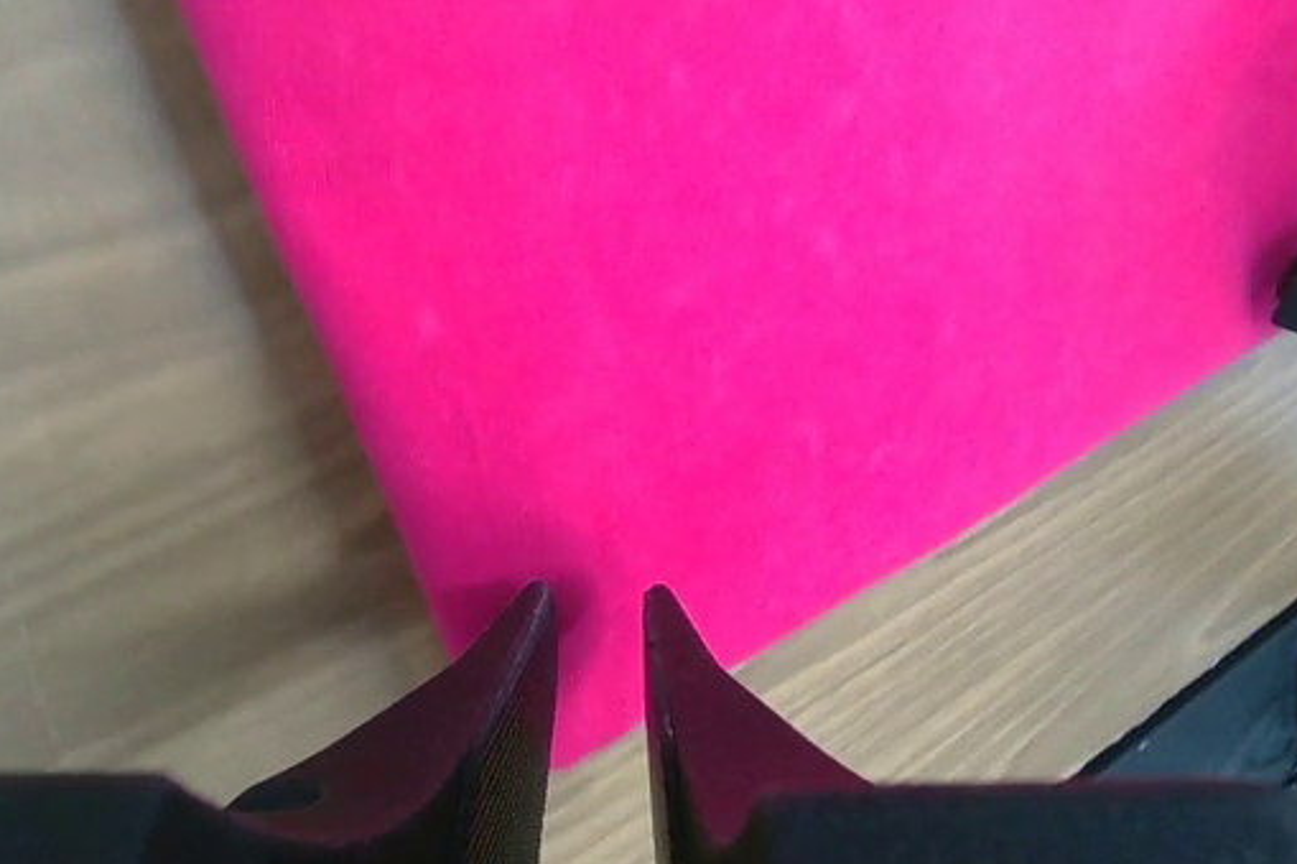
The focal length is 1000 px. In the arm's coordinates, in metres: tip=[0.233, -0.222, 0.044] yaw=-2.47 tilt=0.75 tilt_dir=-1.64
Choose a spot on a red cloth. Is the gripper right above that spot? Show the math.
Red cloth: at (745, 210)
Going straight down, the gripper lands at: (545, 567)
Gap right in the picture ≈ 0.039 m
Gap up in the picture ≈ 0.054 m
Picture right, in the arm's axes = (cos(yaw), sin(yaw)) = (cos(-2.47), sin(-2.47)) = (-0.783, -0.622)
Picture up, in the arm's axes = (-sin(yaw), cos(yaw)) = (0.622, -0.783)
Move = gap right · picture right + gap up · picture up = 0.039 · (-0.783, -0.622) + 0.054 · (0.622, -0.783) = (0.003, -0.067) m
Target = tip + move = (0.233, -0.222) + (0.003, -0.067) = (0.236, -0.289) m
Distance to move = √(0.003² + (-0.067)²) = 0.067 m
Lined up (within 0.02 m)? 0.067 ≥ 0.02, so no
